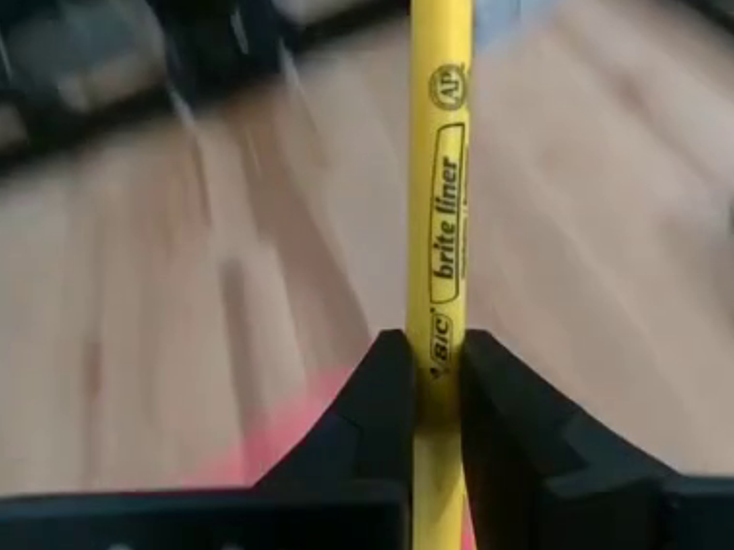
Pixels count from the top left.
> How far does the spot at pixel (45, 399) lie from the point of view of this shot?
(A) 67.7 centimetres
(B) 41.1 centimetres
(B) 41.1 centimetres
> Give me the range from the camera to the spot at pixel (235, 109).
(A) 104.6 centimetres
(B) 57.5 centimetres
(B) 57.5 centimetres
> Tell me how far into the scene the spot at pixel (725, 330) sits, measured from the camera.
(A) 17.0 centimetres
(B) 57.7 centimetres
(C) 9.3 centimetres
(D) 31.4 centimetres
(D) 31.4 centimetres
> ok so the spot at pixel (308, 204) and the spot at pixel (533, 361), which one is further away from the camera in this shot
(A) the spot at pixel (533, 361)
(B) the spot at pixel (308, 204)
(B) the spot at pixel (308, 204)
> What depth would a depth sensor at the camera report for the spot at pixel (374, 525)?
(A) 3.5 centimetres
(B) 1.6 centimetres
(A) 3.5 centimetres
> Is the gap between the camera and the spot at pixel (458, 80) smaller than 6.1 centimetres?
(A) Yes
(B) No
(B) No
